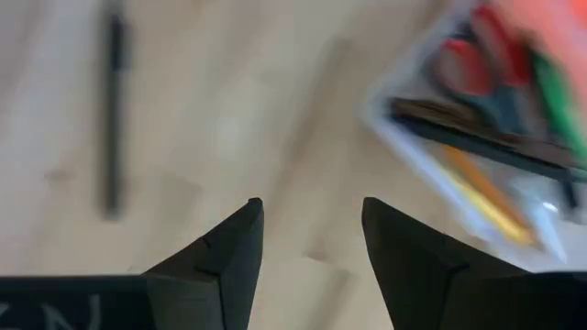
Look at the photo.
If the green highlighter seen at (553, 99) slid sideways at a constant speed, which way, right or left, would get it out of the photo later?
(1) right
(2) left
(2)
Were the green highlighter seen at (553, 99) moved across to the gripper's other side, would it appear left of the gripper in the image?
(1) no
(2) yes
(2)
To drag the orange pencil seen at (485, 198) toward the middle of the image, which side of it do you hold, left or right?
(1) right
(2) left
(2)
If the robot must leave behind whichever item appears nearer the bottom of the photo, which of the green highlighter seen at (553, 99) or the orange pencil seen at (485, 198) does it take?
(1) the orange pencil
(2) the green highlighter
(2)
